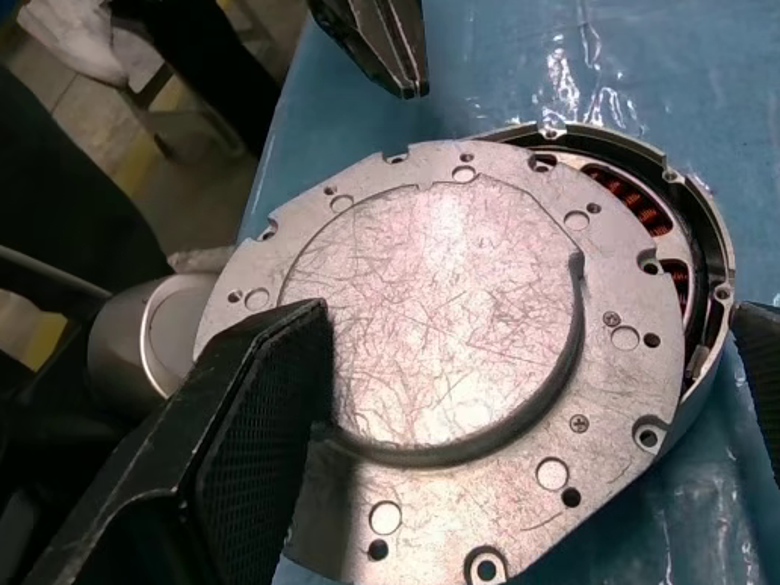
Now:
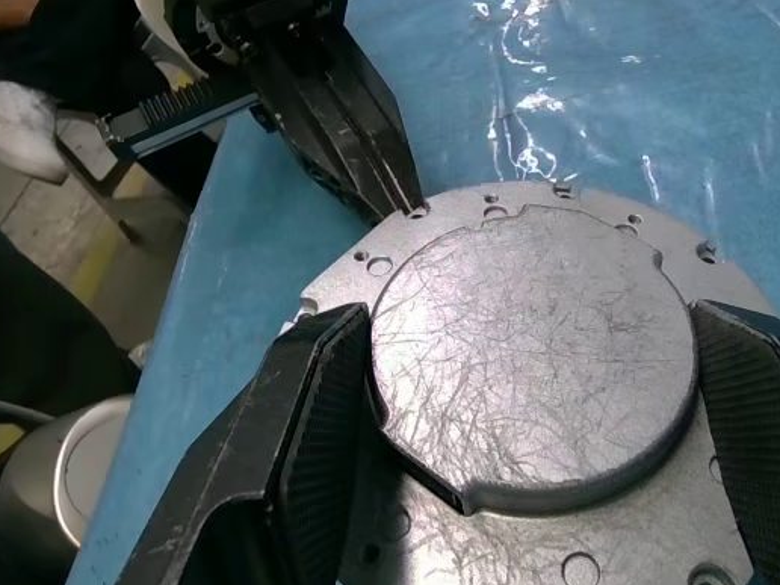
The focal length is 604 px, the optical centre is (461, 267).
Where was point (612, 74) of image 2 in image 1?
out of view
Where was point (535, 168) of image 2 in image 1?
[609, 71]
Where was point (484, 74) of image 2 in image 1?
out of view
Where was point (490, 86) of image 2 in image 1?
out of view
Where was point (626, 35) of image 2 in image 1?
out of view
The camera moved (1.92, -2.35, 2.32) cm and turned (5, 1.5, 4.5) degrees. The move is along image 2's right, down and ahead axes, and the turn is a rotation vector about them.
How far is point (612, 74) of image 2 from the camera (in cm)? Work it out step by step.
In image 1: out of view, so can't triangulate
Depth: about 23.7 cm
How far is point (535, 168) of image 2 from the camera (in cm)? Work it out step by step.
In image 1: (609, 71)
Lens distortion: small
Without the rotation = (609, 71) rotated by (-5, -1.5, -4.5) degrees = (576, 119)
Shift in y = 119 - 168 = -49 px
Pixels from centre = 119 - 267 = -148 px
Depth = (focal length * move down - pixels from centre * move ahead) / shift = (604 * (-2.35) - (-148) * 2.32) / (-49) = (-1419.4 - (-343.36)) / (-49) = -1076.04 / (-49) = 22.0 cm
